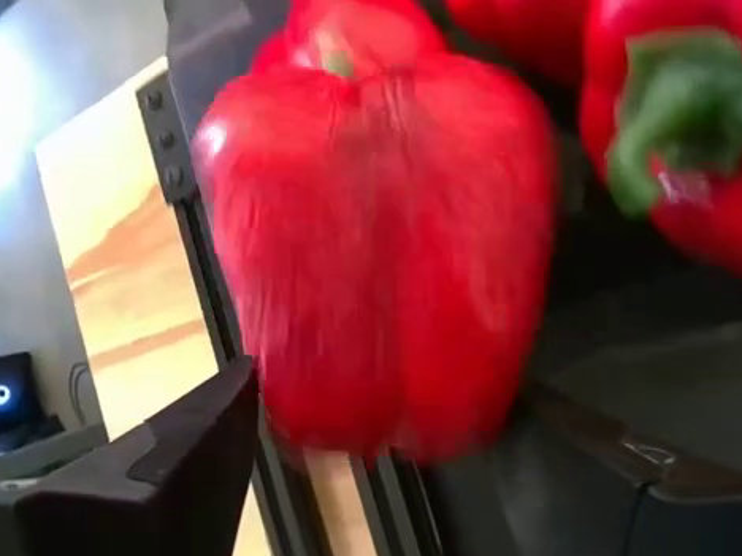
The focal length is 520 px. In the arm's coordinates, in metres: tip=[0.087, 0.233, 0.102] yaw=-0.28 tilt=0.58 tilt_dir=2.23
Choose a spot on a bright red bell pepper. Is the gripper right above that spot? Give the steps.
Bright red bell pepper: pixel (381, 252)
Where the gripper would land: (367, 380)
Offset right in the image ≈ 0.009 m
Offset up in the image ≈ 0.027 m
Image right, in the arm's axes = (cos(yaw), sin(yaw)) = (cos(-0.28), sin(-0.28)) = (0.961, -0.276)
Image up, in the arm's axes = (-sin(yaw), cos(yaw)) = (0.276, 0.961)
Move = offset right × image right + offset up × image up = 0.009 × (0.961, -0.276) + 0.027 × (0.276, 0.961) = (0.016, 0.023) m
Goal = tip + move = (0.087, 0.233) + (0.016, 0.023) = (0.103, 0.256) m
Distance to move = √(0.016² + 0.023²) = 0.028 m
Lined up (within 0.02 m)? 0.028 ≥ 0.02, so no
